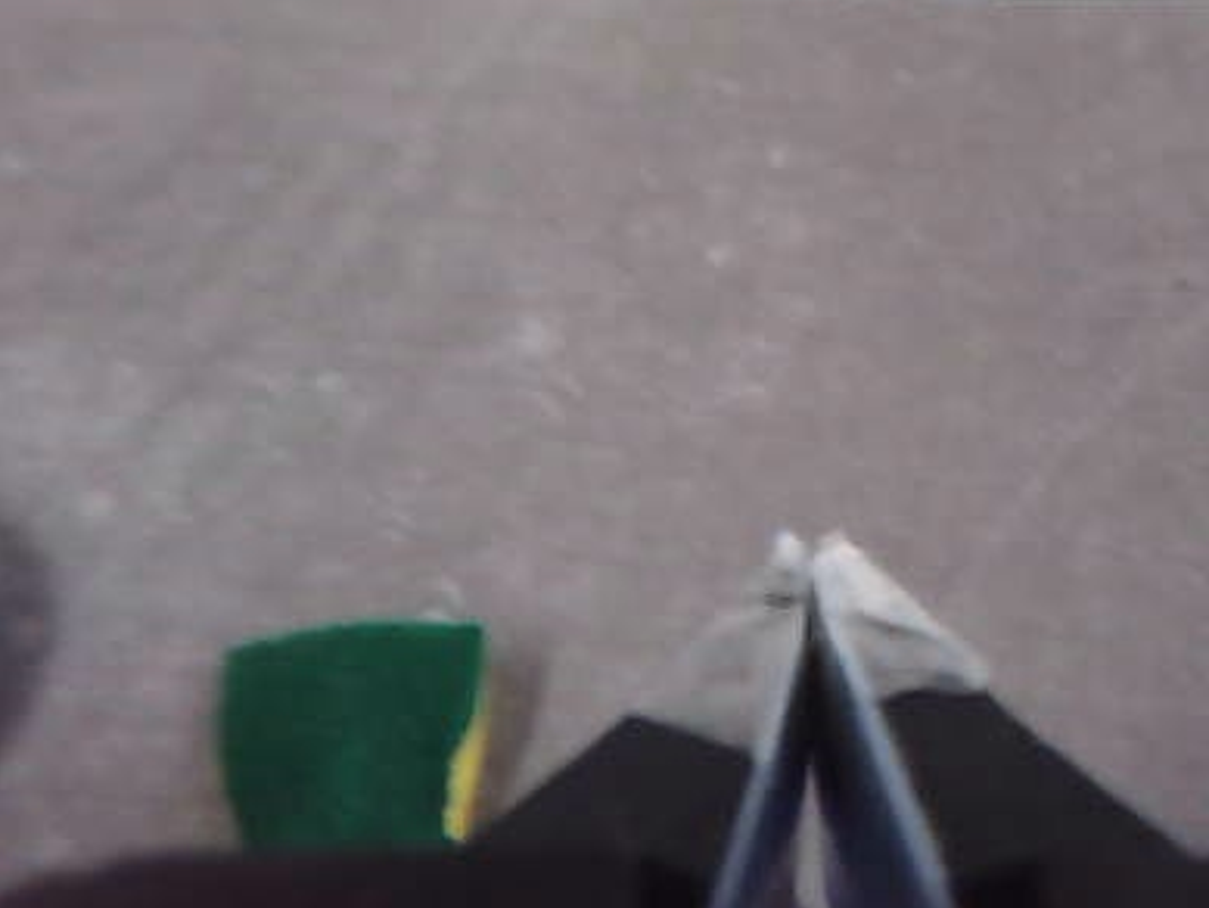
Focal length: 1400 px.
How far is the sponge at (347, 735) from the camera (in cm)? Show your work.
Real size ≈ 6.5 cm
Opposite edges: (219, 735), (489, 735)
Size in pixels = 489 − 219 = 270 px
Distance from the camera = focal length × real size / size in pixels = 1400 × 6.5 / 270 = 33.7 cm
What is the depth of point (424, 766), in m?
0.347
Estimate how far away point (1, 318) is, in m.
0.542
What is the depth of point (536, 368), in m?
0.515
